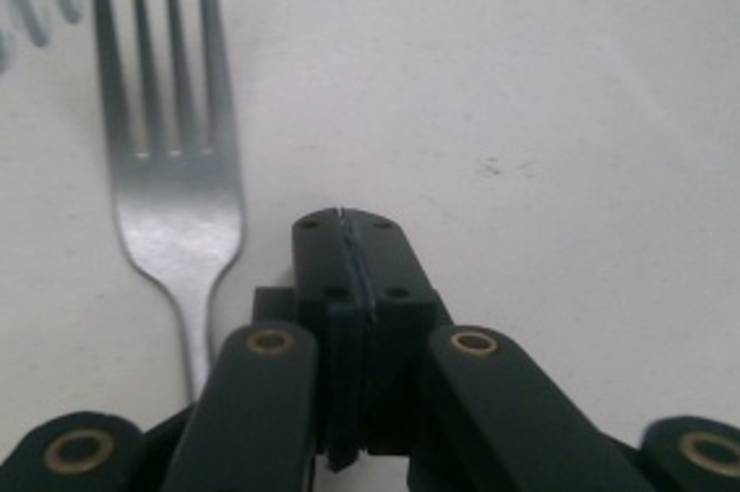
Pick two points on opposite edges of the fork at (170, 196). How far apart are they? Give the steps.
Actual span ≈ 2.4 cm
Edges: (113, 202), (240, 189)
Apparent span = √((240 - 113)² + (202 - 189)²) = 128 px
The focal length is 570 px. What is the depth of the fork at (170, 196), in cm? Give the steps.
Depth = focal length × actual span / apparent span = 570 × 2.4 / 128 = 10.7 cm
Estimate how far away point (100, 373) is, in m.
0.101
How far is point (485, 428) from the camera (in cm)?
6.4
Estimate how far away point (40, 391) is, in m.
0.098
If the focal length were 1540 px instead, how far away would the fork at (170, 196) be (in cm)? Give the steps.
Depth = focal length × actual span / apparent span = 1540 × 2.4 / 128 = 28.9 cm
